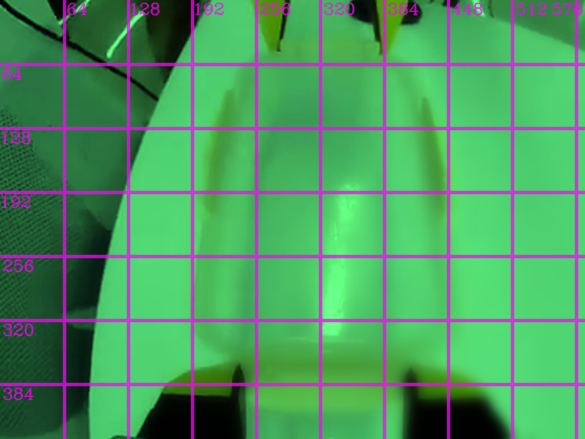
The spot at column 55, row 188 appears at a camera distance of 0.25 m.
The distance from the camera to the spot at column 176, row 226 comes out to 0.28 m.
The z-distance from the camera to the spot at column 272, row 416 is 0.21 m.
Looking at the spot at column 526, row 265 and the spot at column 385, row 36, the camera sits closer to the spot at column 385, row 36.
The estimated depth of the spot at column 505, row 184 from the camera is 0.28 m.
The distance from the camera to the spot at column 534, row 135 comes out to 0.30 m.
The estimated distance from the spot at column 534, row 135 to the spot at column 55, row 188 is 0.50 m.
